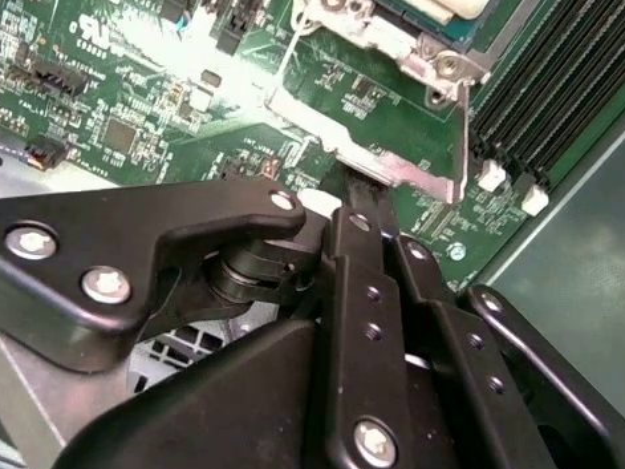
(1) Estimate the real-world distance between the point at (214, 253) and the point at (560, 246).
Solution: 0.146m
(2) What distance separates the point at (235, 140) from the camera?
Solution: 0.206m
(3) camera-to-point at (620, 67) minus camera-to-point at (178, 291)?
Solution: 0.076m
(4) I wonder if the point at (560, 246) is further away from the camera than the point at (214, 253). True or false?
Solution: true
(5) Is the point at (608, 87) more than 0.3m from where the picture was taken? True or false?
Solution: false
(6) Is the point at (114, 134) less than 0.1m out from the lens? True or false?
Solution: false
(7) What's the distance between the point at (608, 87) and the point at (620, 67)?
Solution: 0.007m
